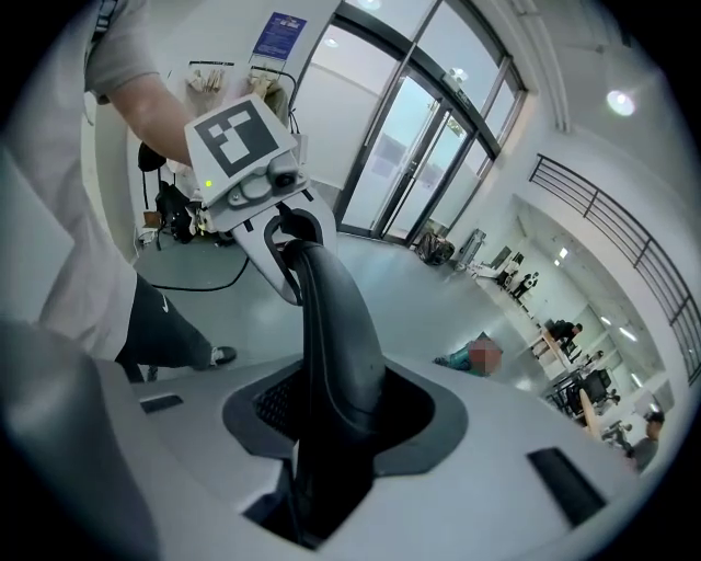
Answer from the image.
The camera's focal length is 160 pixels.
Input: What's the range from the camera to the spot at pixel (x=284, y=205) in cm?
Output: ~15.8 centimeters
Input: Is it more than 54 centimeters from the camera to the spot at pixel (x=204, y=265)? Return a boolean.
Output: true
Input: Given the spot at pixel (x=383, y=325) and the spot at pixel (x=290, y=316), return the one closer to the camera.
Output: the spot at pixel (x=290, y=316)
Input: What's the distance to the spot at pixel (x=471, y=145) from the camera position in cm?
Output: ~199.0 centimeters
Input: How far apart, point to point, are the spot at pixel (x=471, y=145) and the spot at pixel (x=284, y=205) in cm?
Output: ~358.0 centimeters
Input: What's the depth of the spot at pixel (x=284, y=328) in this frame in cm?
Output: ~109.3 centimeters
